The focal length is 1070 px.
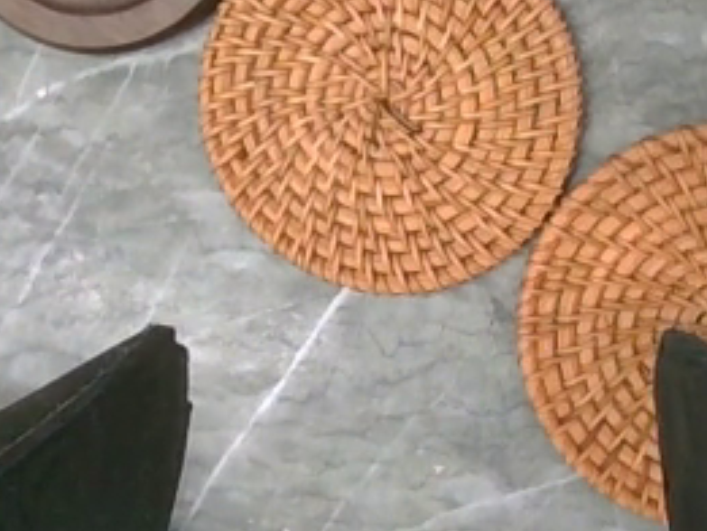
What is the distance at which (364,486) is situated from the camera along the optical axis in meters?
0.30

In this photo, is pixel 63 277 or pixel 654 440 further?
pixel 63 277

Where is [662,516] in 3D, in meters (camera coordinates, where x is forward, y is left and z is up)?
(0.273, -0.080, -0.065)

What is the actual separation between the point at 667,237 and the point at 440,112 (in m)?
0.07

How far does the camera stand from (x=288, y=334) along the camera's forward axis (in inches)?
11.54

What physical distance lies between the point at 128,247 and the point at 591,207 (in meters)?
0.13

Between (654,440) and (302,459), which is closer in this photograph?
(654,440)

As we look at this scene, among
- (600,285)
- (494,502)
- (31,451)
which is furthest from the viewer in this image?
(494,502)

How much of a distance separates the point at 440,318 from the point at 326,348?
0.03 m

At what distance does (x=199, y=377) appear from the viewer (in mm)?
302

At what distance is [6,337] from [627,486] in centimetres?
17.7

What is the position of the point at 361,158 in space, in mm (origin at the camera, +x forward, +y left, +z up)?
(273, -2, 27)

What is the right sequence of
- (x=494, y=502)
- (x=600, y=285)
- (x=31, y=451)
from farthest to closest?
1. (x=494, y=502)
2. (x=600, y=285)
3. (x=31, y=451)

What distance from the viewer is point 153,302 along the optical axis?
0.985 feet

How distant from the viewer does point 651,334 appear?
0.27 m

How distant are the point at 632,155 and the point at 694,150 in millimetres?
15

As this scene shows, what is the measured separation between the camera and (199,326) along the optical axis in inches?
11.76

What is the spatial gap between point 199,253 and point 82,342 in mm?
44

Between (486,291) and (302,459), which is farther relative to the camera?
(302,459)

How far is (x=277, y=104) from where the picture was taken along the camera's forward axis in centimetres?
27.6

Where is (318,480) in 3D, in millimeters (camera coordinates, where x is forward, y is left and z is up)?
(299, 9, -59)

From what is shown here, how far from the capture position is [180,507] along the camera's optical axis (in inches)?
12.23

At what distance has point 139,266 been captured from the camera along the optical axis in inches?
11.78
